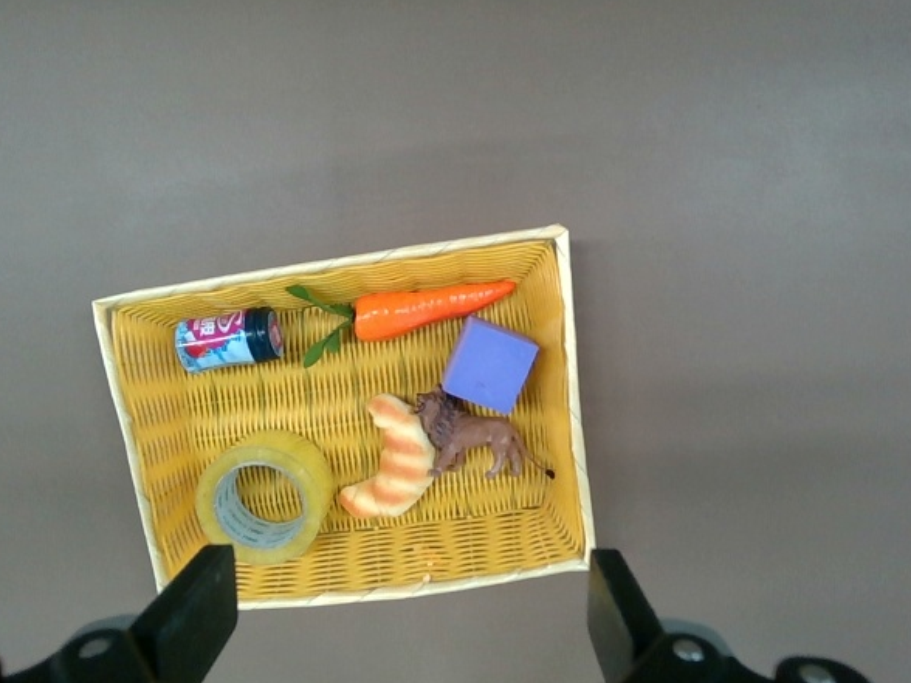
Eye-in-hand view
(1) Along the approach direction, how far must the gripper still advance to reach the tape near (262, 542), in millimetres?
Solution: about 357 millimetres
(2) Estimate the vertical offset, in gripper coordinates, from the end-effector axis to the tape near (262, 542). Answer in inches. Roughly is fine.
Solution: 6 inches down
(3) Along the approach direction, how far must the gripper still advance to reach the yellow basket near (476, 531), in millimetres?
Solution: about 364 millimetres
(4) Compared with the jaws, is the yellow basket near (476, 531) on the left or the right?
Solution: right
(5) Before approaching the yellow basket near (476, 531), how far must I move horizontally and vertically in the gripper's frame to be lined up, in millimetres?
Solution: 31 millimetres right / 153 millimetres down
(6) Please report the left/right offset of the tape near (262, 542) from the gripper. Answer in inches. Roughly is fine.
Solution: 6 inches left
